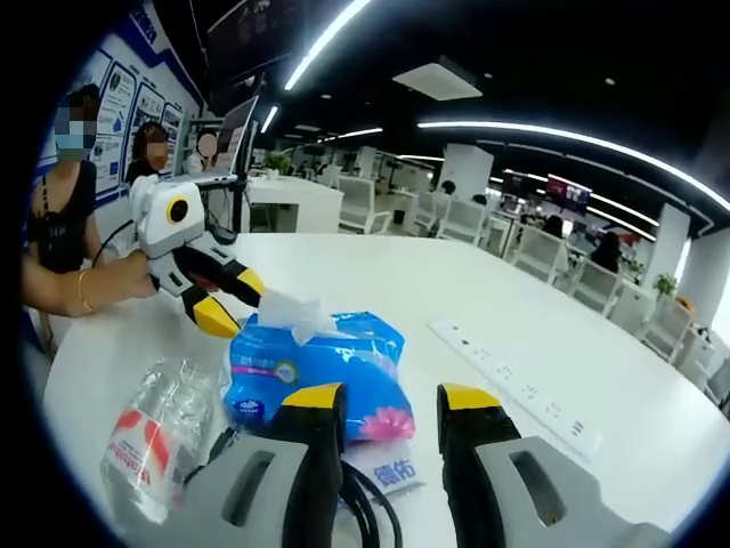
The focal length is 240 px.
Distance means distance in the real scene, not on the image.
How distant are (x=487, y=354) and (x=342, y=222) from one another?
2176 millimetres

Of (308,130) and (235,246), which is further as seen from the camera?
(308,130)

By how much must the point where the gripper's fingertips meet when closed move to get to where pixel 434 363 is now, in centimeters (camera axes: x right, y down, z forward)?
(4.9, 4.7, 14.7)

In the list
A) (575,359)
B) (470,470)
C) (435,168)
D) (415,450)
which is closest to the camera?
(470,470)

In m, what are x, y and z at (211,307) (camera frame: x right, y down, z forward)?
(-0.145, 0.025, 0.165)

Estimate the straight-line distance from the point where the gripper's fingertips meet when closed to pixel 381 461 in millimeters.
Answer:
75

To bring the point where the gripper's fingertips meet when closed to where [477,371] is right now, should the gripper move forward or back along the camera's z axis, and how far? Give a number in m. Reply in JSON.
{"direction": "forward", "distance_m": 0.142}

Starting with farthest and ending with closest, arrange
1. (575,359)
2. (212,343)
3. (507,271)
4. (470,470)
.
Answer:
1. (507,271)
2. (575,359)
3. (212,343)
4. (470,470)

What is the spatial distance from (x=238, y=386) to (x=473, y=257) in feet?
2.767

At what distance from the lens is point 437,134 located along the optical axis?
432.7 centimetres

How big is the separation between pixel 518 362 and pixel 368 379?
0.266 meters

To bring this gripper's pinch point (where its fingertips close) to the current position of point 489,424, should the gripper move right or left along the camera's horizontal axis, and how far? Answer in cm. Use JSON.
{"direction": "right", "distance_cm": 2.6}

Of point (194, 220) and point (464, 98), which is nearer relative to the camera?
point (194, 220)

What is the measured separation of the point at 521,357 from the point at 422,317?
0.170 m

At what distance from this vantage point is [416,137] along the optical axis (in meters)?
4.524

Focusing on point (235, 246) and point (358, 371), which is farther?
point (235, 246)

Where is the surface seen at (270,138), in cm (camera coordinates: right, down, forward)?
(-270.3, -334.1, 462.9)

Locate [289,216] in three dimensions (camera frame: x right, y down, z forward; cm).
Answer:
(-83.1, -54.4, 196.3)

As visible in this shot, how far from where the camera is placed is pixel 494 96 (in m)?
2.504

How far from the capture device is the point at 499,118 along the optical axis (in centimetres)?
304.6

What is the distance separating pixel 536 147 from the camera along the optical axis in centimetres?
359.4

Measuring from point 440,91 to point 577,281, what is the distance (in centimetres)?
309.8

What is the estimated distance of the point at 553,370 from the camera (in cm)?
28.6

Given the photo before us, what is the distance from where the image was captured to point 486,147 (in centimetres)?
429.0

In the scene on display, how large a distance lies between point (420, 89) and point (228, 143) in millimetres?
3461

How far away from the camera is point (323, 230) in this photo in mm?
2046

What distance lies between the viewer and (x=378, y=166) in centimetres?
478.0
